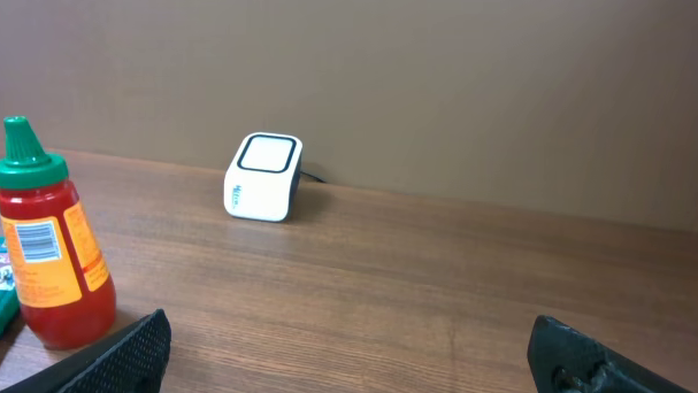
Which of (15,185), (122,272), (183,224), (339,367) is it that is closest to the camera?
(15,185)

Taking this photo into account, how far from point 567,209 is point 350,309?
0.445 meters

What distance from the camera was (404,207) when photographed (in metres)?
0.586

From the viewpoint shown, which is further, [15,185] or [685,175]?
[685,175]

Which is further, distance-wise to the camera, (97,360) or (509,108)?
(509,108)

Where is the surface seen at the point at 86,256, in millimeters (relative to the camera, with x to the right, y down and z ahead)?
(-198, 46, 280)

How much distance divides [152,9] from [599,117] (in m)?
0.689

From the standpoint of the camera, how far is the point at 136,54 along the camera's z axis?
59.2cm

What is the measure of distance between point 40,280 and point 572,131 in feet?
2.137

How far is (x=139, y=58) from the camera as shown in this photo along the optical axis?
0.594m

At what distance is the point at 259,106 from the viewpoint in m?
0.604

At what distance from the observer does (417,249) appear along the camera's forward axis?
47.9 cm

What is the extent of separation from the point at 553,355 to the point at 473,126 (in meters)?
0.532

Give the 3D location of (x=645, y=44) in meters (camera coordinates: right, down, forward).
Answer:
(0.403, -0.207, 0.500)

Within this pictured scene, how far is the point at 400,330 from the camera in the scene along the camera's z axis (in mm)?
349

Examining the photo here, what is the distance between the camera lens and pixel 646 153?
55.9cm

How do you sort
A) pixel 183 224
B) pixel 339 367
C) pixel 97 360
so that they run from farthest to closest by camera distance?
pixel 183 224
pixel 339 367
pixel 97 360

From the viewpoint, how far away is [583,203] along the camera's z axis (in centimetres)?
60.4

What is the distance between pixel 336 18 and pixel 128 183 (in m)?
0.403

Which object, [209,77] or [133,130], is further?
[133,130]

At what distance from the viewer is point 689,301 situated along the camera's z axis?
431mm

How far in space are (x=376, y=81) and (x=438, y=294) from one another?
32.9cm

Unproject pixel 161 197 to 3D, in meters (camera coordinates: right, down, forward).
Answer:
(-0.275, 0.001, 0.547)
